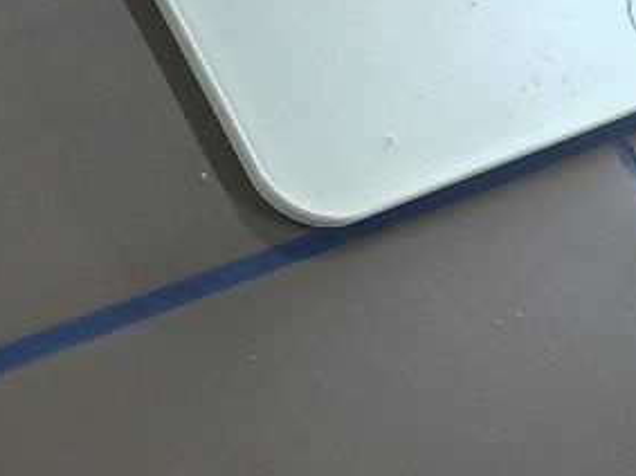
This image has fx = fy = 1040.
Query: How far is pixel x=59, y=445 from where the picture was taken? Answer in centimetres. Tell me briefly.
Result: About 36.1 centimeters from the camera.
Query: Say the depth of pixel x=470, y=293. Answer in centimetres. Tell me briefly.
Result: 46.9 centimeters from the camera.
Query: Tell me if pixel x=466, y=331 is nearer to the camera than 110 centimeters. Return a boolean.
Result: true
